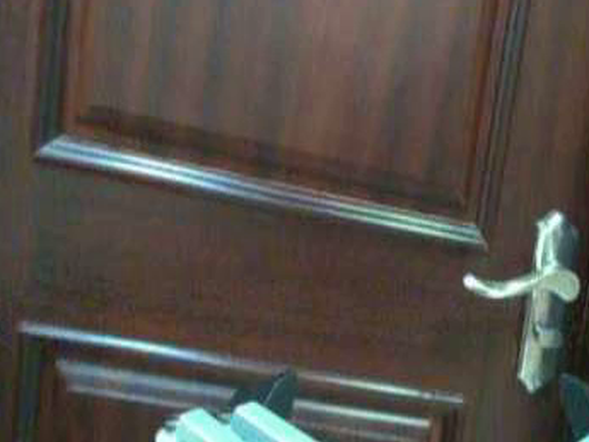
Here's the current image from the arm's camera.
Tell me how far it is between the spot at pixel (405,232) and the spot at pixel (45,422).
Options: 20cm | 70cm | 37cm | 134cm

37cm

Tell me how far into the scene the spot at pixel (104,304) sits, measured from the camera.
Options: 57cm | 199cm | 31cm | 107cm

57cm

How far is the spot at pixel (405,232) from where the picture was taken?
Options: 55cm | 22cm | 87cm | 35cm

55cm

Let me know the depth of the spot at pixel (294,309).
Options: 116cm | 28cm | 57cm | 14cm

57cm

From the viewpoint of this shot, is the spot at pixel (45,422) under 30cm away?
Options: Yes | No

No

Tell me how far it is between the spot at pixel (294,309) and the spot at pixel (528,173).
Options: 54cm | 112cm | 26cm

26cm

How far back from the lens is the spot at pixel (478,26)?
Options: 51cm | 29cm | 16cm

51cm

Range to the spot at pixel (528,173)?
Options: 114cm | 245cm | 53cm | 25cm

53cm

